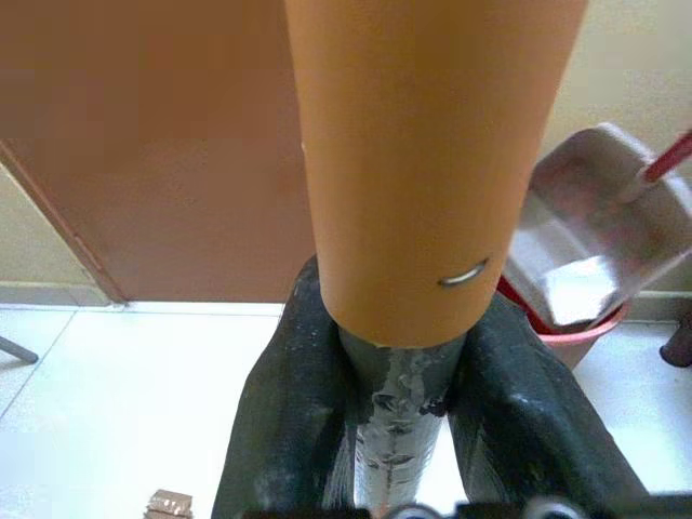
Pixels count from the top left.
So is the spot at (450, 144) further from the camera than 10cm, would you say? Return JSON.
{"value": false}
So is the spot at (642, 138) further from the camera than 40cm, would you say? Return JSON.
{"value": true}
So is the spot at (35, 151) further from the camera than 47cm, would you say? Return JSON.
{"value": true}
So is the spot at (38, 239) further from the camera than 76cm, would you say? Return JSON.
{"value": true}
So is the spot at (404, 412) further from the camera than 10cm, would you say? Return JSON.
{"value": false}
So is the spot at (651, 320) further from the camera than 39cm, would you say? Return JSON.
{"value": true}
